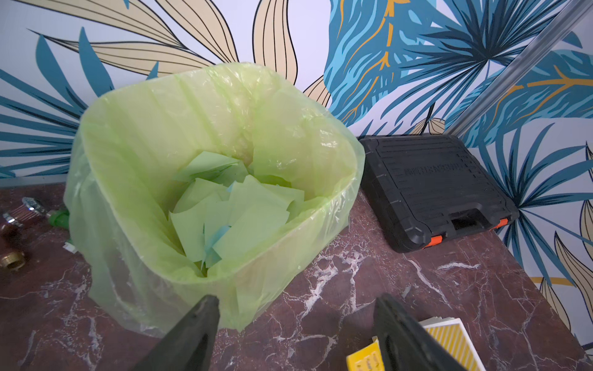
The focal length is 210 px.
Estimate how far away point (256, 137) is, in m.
0.278
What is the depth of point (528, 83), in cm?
53.8
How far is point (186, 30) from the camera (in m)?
0.298
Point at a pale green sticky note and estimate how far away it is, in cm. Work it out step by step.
Position in the image: (262, 218)
Edges: (220, 256), (277, 206)
Size in pixels = sqrt((277 - 220)**2 + (256 - 206)**2) = 76 px
Actual size ~ 8.7 cm
Depth = focal length * actual size / size in pixels = 210 * 8.7 / 76 = 24.0 cm
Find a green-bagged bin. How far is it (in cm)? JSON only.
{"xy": [231, 110], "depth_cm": 28.0}
